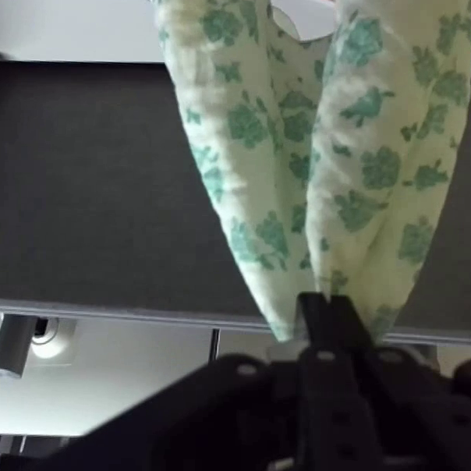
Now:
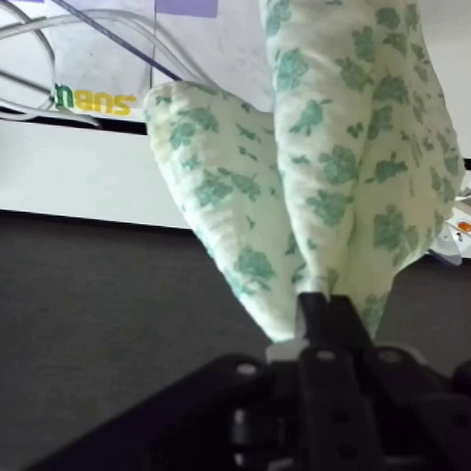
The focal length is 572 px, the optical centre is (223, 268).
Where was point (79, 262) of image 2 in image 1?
[113, 109]
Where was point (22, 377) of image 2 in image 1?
[69, 224]
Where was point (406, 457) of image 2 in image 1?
on the gripper
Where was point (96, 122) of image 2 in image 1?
out of view
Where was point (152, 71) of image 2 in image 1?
out of view
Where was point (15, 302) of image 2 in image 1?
[59, 154]
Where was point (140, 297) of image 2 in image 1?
[172, 141]
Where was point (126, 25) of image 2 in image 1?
out of view
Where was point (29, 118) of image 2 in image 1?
out of view
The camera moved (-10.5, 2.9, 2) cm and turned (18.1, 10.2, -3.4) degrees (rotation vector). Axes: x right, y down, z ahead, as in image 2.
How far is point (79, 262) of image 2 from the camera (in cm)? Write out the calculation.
Same point in image 1: (113, 109)
Lens distortion: small
Without the rotation = (113, 109) rotated by (-18.1, -10.2, 3.4) degrees = (13, 281)
Disparity in x = 13 - 79 = -66 px
Pixels from centre = 13 - 223 = -210 px
Depth = (focal length * move right - pixels from centre * move ahead) / disparity = (572 * (-10.5) - (-210) * 2) / (-66) = (-6006 - (-420)) / (-66) = -5586 / (-66) = 84.6 cm
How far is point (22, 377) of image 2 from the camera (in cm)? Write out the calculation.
Same point in image 1: (69, 224)
Lens distortion: small
Without the rotation = (69, 224) rotated by (-18.1, -10.2, 3.4) degrees = (-56, 398)
Disparity in x = -56 - 22 = -78 px
Pixels from centre = -56 - 223 = -279 px
Depth = (focal length * move right - pixels from centre * move ahead) / disparity = (572 * (-10.5) - (-279) * 2) / (-78) = (-6006 - (-558)) / (-78) = -5448 / (-78) = 69.8 cm
